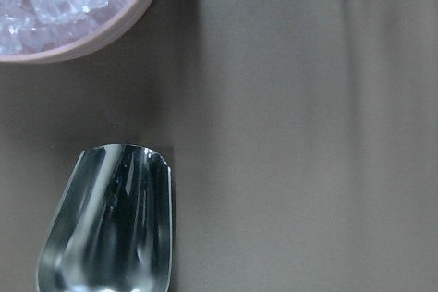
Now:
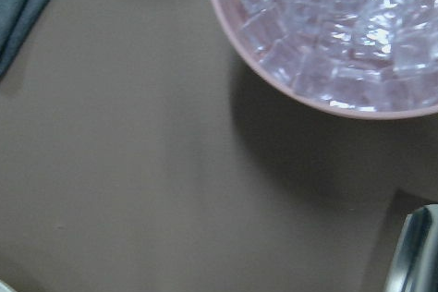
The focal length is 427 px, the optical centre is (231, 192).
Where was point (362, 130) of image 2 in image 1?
[61, 73]
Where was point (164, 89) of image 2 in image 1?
out of view
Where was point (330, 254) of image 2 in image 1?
[32, 186]
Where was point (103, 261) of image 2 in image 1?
out of view
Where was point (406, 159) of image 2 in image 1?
[99, 101]
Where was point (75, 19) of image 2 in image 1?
out of view
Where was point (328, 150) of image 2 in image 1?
[30, 90]
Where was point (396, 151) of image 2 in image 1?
[91, 93]
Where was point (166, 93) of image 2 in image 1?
out of view
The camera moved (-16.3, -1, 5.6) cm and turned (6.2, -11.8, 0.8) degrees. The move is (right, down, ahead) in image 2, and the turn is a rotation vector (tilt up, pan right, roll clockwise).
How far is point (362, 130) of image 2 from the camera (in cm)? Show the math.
Same point in image 1: (61, 73)
Lens distortion: small
Corrected for the turn = (61, 73) rotated by (-6.2, 11.8, -0.8) degrees = (158, 128)
Parallax in x = 158 - 362 = -204 px
Pixels from centre = 158 - 231 = -73 px
Depth = (focal length * move right - pixels from centre * move ahead) / parallax = (427 * (-16.3) - (-73) * 5.6) / (-204) = (-6960.1 - (-408.8)) / (-204) = -6551.3 / (-204) = 32.1 cm
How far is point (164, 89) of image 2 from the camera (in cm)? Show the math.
Same point in image 1: out of view, so can't triangulate
Estimated depth ~ 35.3 cm
